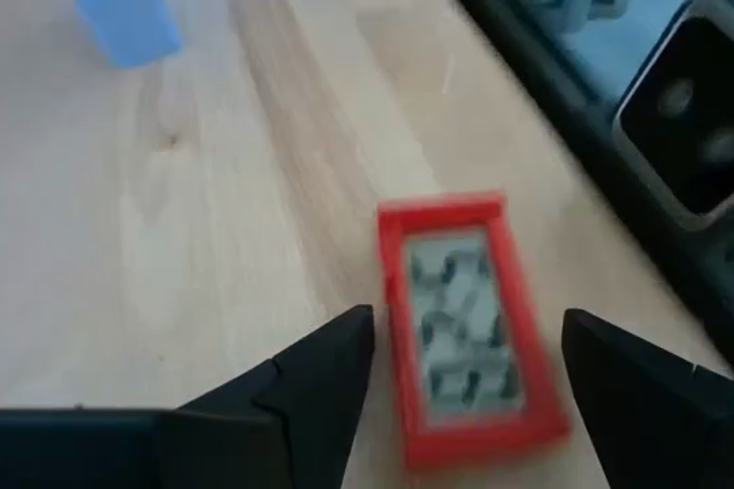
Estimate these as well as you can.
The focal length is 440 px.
Query: how far is the red clock at (x=480, y=408) off the gripper centerline, left or right? [mm] Digits only. Positive means right.
Result: +2
Query: In the tool frame, what is the left/right and up/down move toward the pale blue block at (x=132, y=26)? [mm] Digits only. Count right and down as positive.
Result: -114, -77
Query: How far ahead along the tool axis is the pale blue block at (x=132, y=26) from the TCP? [mm] Digits only.
Result: 75
